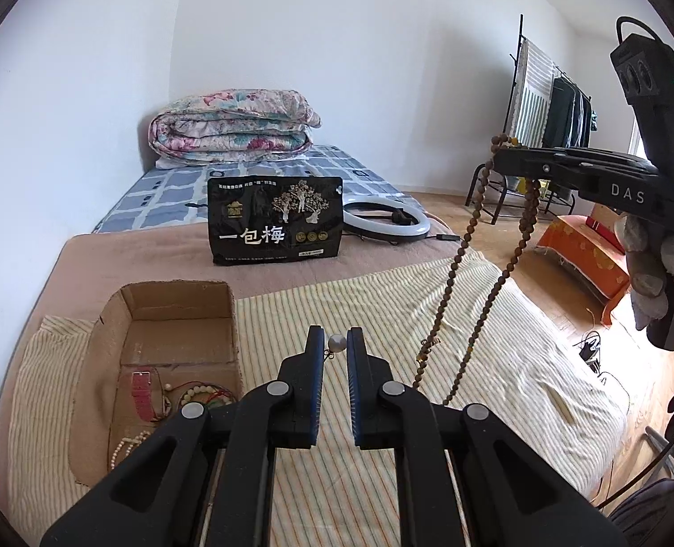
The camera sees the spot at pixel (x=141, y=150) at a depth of 33.2 inches.
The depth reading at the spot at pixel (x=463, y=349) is 14.3 inches.
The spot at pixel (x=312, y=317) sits 15.2 inches from the camera.
